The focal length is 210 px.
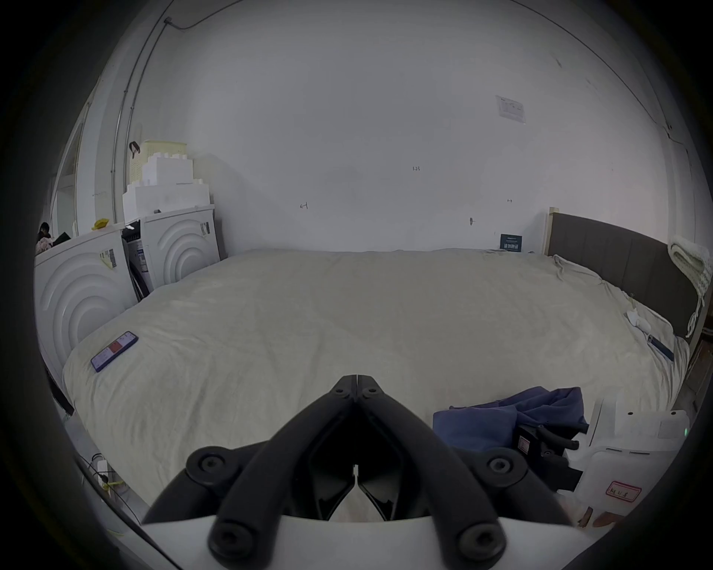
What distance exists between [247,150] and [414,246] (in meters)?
1.21

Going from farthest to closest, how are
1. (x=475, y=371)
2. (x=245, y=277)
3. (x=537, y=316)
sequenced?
(x=245, y=277), (x=537, y=316), (x=475, y=371)

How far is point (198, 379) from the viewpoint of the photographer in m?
0.27

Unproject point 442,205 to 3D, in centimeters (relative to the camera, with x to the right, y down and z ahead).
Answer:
(48.3, -45.2, 107.2)

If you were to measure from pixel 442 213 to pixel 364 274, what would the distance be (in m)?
0.69

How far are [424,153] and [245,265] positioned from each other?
1087 millimetres

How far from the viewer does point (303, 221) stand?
1.18 m

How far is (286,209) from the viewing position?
1.16m

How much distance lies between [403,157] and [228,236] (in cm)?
122.3

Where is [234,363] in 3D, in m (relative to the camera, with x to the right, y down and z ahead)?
(-0.220, 0.138, 0.319)

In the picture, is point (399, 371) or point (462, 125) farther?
point (462, 125)

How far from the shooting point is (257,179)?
1.10 m

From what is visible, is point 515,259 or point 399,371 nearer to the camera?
point 399,371

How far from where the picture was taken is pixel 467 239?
1.12 meters

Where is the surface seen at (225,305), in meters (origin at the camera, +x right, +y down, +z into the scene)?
(-0.365, 0.056, 0.512)

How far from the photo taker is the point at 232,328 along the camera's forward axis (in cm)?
41.3

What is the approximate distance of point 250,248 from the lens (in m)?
1.27

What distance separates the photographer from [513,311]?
17.68 inches

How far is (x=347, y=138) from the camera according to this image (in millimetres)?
980

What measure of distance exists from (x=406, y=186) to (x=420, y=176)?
9.8 cm

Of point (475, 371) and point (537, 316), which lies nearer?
point (475, 371)

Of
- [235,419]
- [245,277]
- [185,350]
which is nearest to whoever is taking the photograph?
[235,419]

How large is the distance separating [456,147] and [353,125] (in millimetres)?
589
